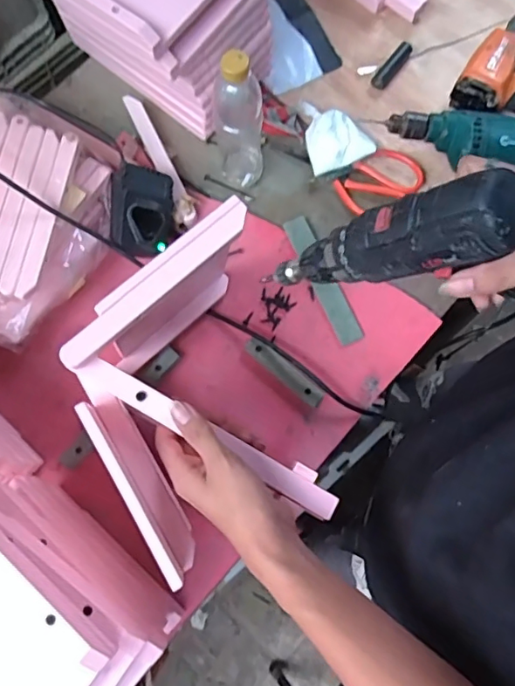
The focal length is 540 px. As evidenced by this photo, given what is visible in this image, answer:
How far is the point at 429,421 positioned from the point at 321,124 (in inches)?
16.45

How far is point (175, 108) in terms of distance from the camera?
706 millimetres

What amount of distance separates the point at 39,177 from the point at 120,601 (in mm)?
441

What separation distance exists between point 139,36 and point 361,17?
1.211ft

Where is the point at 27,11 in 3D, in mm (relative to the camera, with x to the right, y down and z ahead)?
(-337, -486, 786)

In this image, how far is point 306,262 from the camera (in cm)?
44.1

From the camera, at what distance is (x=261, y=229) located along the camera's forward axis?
0.674 metres

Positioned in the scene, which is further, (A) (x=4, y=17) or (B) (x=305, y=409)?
(A) (x=4, y=17)

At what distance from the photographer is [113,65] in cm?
71.8

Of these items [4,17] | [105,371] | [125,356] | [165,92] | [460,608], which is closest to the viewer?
[460,608]

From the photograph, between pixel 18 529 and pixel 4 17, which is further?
pixel 4 17

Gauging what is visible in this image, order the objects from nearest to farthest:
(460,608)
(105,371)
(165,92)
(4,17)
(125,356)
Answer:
(460,608), (105,371), (125,356), (165,92), (4,17)

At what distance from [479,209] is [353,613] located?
0.270m

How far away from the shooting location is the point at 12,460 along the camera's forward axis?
1.719 ft

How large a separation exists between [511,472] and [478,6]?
70.4cm

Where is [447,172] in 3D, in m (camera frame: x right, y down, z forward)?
(0.244, -0.220, 0.690)

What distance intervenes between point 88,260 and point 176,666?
3.211 ft

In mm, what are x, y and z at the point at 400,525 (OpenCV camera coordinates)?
(115, 147, 430)

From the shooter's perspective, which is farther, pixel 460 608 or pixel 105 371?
pixel 105 371

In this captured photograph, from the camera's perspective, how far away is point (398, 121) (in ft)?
2.178

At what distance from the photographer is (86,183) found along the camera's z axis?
2.034 feet

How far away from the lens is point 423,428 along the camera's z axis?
0.460 meters

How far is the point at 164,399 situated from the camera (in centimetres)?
44.0
